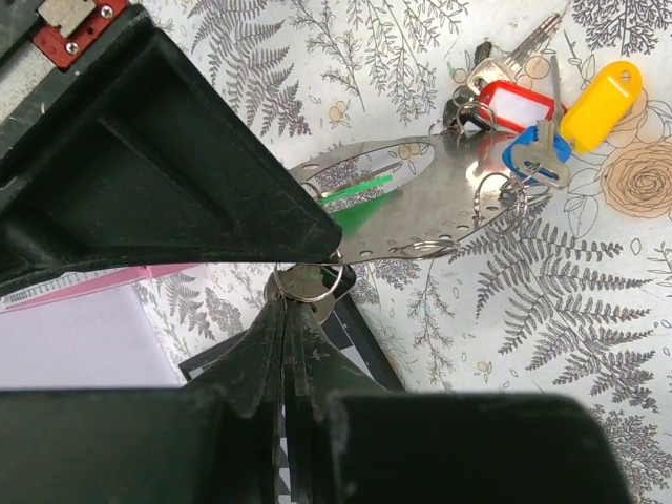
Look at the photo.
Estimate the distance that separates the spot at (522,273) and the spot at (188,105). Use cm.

24.4

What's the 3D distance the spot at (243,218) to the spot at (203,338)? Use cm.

45.7

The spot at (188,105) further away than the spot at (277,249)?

no

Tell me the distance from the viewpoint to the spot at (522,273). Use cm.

29.4

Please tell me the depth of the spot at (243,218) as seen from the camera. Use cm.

13.1

